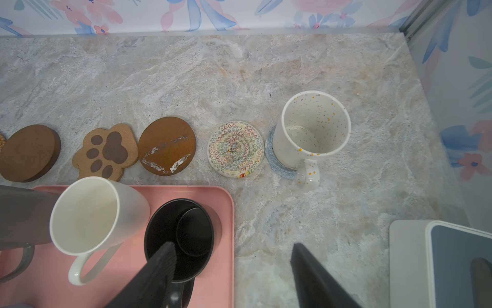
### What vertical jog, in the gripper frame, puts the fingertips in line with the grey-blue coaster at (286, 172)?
For the arm to point straight at the grey-blue coaster at (286, 172), its up/down shift in the tool frame is 7.9 cm down.

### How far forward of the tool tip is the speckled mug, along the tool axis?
Looking down the gripper's axis, the fingertips are behind the speckled mug by 23.5 cm.

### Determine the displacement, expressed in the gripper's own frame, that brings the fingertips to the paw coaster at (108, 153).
In the end effector's own frame, reaching the paw coaster at (108, 153) takes a move of 24.8 cm left, 6.1 cm down and 23.6 cm forward.

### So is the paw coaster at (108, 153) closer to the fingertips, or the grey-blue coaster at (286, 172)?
Measured against the paw coaster at (108, 153) and the grey-blue coaster at (286, 172), the gripper tips sit closer to the grey-blue coaster.

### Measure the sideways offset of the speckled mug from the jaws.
In the left-right direction, the speckled mug is displaced from the claw by 13.9 cm right.

